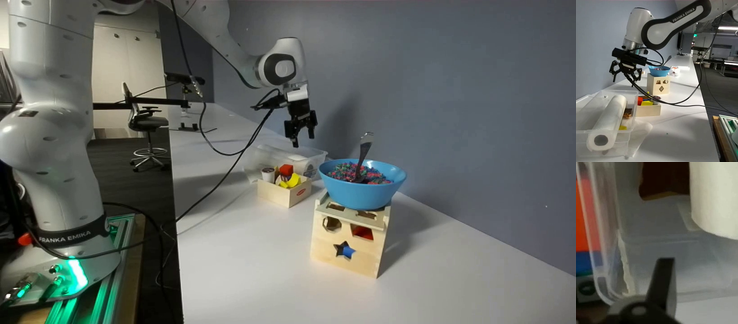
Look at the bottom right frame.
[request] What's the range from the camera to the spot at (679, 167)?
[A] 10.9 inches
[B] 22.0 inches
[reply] [A] 10.9 inches
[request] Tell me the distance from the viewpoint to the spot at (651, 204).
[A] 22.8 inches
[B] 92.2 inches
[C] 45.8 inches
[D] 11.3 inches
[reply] [D] 11.3 inches
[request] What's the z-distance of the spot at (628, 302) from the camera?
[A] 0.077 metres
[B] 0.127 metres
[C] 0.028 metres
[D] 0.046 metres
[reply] [B] 0.127 metres
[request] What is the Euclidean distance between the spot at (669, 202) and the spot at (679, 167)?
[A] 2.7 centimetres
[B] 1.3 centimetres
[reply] [A] 2.7 centimetres
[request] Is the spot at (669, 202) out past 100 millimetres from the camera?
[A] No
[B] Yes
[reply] [B] Yes
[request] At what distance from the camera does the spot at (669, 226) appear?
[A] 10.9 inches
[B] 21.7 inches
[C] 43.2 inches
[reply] [A] 10.9 inches
